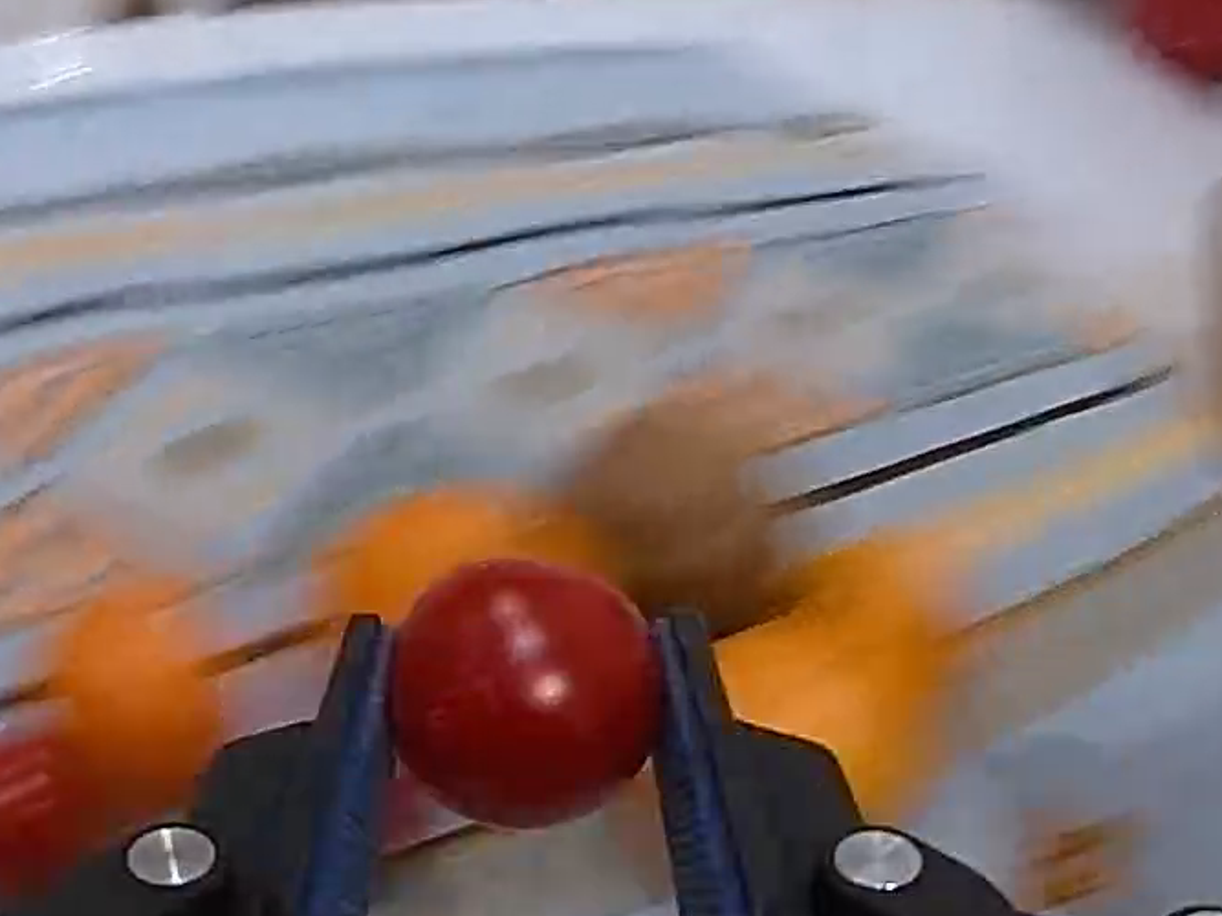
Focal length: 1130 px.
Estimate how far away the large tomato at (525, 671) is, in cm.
11.5
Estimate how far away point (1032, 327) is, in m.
0.393
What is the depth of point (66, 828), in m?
0.183
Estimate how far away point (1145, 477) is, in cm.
33.6
